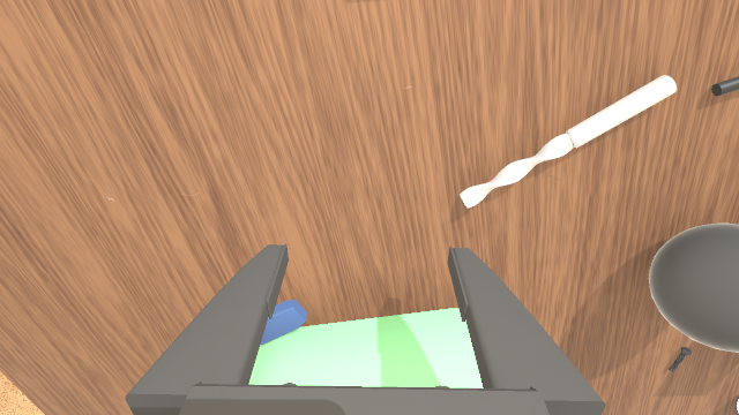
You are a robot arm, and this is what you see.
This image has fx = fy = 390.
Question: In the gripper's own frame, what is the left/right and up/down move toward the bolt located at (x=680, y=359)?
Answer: right by 19.1 centimetres; down by 10.8 centimetres

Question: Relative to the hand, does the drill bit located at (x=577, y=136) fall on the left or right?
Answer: right

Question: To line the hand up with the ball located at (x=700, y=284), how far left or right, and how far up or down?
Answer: right by 13.7 centimetres; down by 1.5 centimetres

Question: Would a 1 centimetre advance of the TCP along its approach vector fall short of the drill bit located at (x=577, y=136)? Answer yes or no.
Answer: yes

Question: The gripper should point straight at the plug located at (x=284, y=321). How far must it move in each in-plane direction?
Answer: left by 4.5 centimetres; down by 6.3 centimetres

